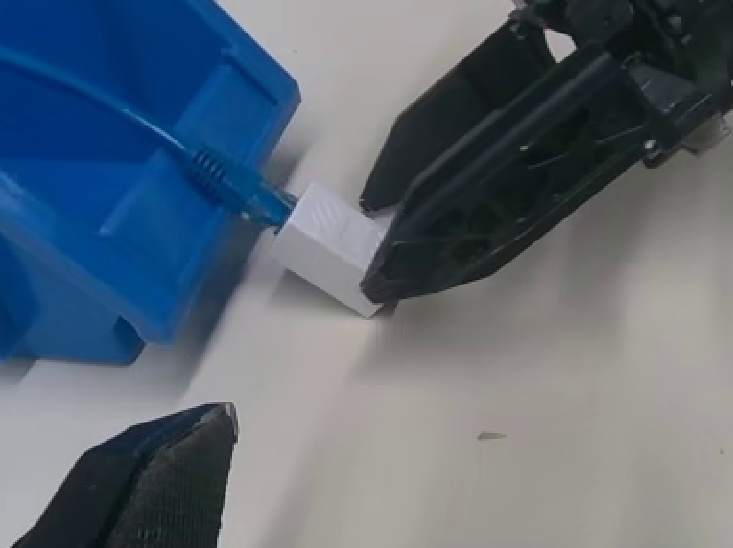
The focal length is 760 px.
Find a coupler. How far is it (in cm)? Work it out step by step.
Pixel: (338, 251)
Edge pixels: (318, 288), (364, 214)
Apparent size = sqrt((364 - 318)^2 + (288 - 214)^2) = 87 px
Physical size: about 2.4 cm
Depth = focal length * physical size / apparent size = 760 * 2.4 / 87 = 21.0 cm
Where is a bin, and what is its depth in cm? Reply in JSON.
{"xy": [14, 181], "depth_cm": 16.0}
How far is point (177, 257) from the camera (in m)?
0.193
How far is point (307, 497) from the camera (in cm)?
18.5
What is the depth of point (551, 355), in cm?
21.1
